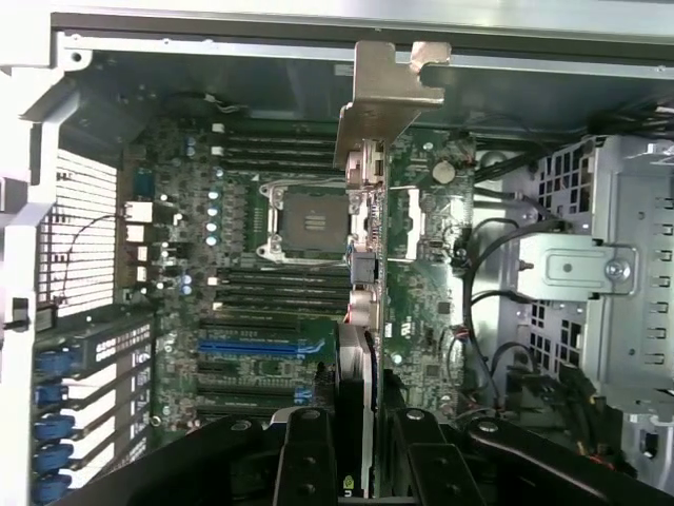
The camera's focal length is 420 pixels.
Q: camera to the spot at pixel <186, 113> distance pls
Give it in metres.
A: Seen from the camera, the spot at pixel <186, 113> lies at a depth of 0.360 meters.
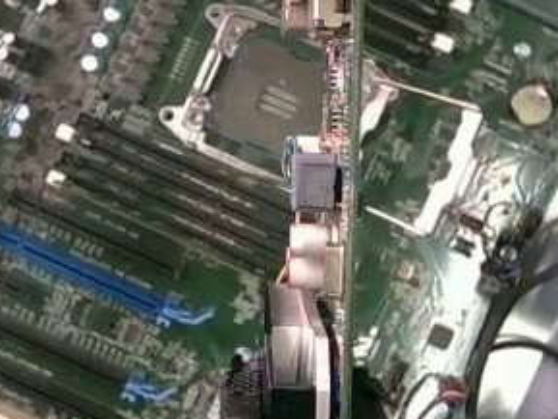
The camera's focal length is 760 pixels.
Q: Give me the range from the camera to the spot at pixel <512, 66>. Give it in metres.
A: The spot at pixel <512, 66> lies at roughly 0.374 meters from the camera.
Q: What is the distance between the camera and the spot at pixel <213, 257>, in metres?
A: The spot at pixel <213, 257> lies at roughly 0.375 meters from the camera.
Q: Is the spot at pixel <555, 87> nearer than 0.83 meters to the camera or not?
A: yes
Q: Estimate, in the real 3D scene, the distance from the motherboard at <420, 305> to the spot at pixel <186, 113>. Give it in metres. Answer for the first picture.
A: The estimated distance from the spot at pixel <186, 113> to the motherboard at <420, 305> is 0.268 meters.
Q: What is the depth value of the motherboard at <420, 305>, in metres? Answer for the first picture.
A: From where the picture was taken, the motherboard at <420, 305> is about 0.379 meters away.
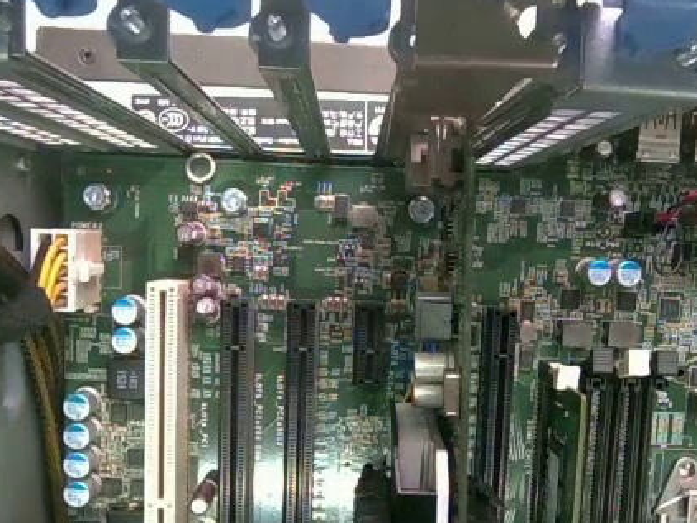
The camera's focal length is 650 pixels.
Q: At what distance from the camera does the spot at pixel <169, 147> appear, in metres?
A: The spot at pixel <169, 147> lies at roughly 0.191 meters from the camera.
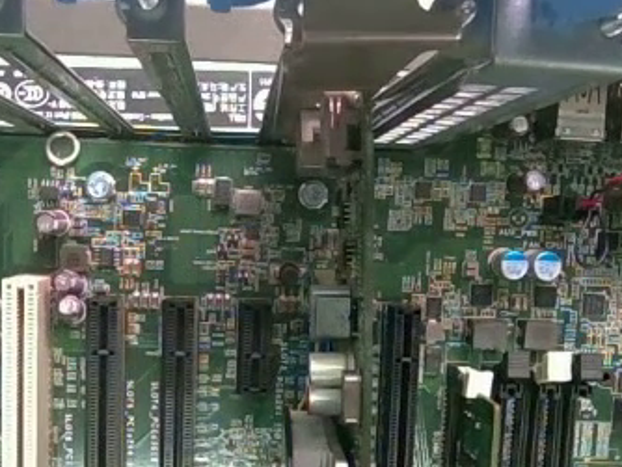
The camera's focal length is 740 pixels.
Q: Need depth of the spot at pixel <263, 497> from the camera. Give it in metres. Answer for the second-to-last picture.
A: Seen from the camera, the spot at pixel <263, 497> lies at a depth of 0.206 meters.
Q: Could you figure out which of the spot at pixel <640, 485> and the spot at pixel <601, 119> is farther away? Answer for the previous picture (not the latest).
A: From the camera's viewpoint, the farther of the spot at pixel <640, 485> and the spot at pixel <601, 119> is the spot at pixel <640, 485>.
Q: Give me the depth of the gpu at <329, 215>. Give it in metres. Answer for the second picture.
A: The camera sees the gpu at <329, 215> at a depth of 0.146 meters.
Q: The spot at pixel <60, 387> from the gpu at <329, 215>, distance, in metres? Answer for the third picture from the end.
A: The real-world distance between the spot at pixel <60, 387> and the gpu at <329, 215> is approximately 0.275 meters.
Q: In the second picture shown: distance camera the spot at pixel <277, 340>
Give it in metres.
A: The camera is separated from the spot at pixel <277, 340> by 0.140 meters.
